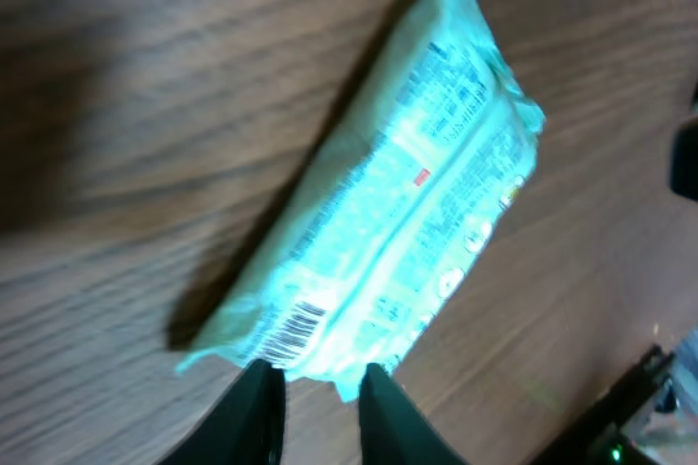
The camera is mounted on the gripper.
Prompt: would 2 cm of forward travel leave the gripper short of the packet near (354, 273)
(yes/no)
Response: yes

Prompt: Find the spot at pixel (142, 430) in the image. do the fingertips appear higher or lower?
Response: higher

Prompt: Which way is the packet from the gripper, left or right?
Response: right

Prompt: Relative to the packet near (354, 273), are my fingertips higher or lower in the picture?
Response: lower

